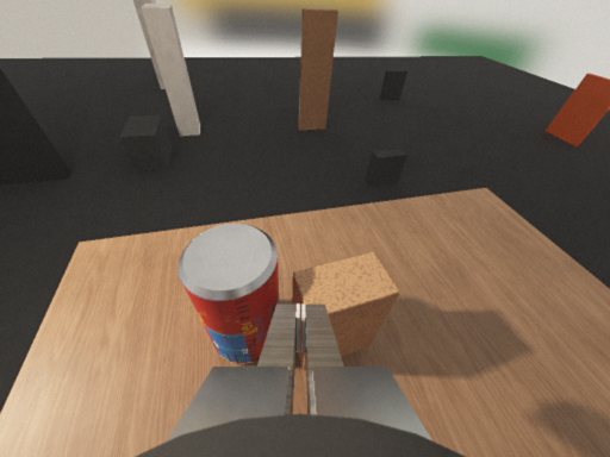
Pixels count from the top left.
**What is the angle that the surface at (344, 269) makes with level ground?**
0 degrees.

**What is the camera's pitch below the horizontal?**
45 degrees.

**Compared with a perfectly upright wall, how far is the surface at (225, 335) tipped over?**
0 degrees.

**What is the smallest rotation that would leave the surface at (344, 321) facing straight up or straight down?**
90 degrees.

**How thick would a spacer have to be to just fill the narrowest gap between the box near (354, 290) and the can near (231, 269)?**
1 centimeter.

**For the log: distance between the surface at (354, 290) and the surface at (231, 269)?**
9 centimeters.

